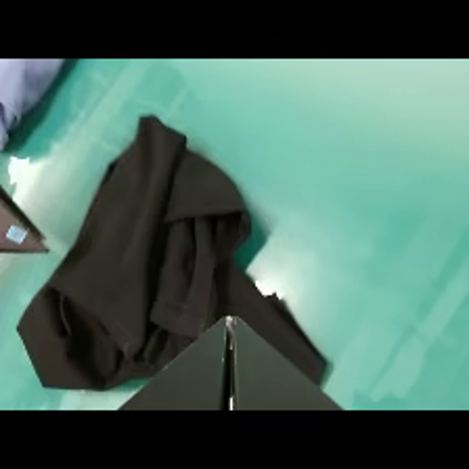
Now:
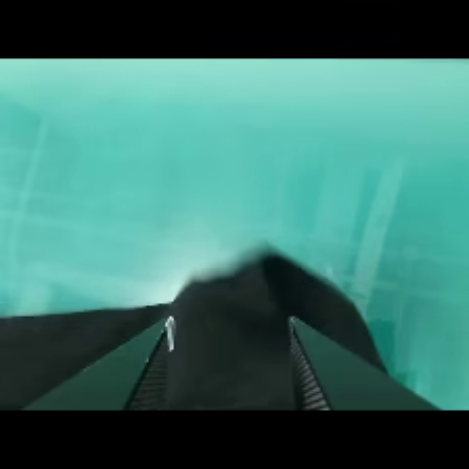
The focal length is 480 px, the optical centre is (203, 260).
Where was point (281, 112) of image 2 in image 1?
out of view
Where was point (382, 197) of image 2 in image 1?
out of view
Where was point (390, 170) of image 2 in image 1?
out of view
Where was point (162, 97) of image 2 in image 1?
out of view
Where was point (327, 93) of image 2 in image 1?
out of view
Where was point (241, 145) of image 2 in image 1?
out of view
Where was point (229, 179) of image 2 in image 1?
out of view
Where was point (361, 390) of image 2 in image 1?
on the gripper
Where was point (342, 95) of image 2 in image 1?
out of view
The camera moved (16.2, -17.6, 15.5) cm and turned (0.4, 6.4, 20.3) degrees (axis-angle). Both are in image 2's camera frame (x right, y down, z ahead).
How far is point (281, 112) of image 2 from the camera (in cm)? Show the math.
Match in image 1: out of view, so can't triangulate
Depth by eye ~ 37.6 cm
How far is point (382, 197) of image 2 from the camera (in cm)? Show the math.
Match in image 1: out of view, so can't triangulate
Depth by eye ~ 34.4 cm
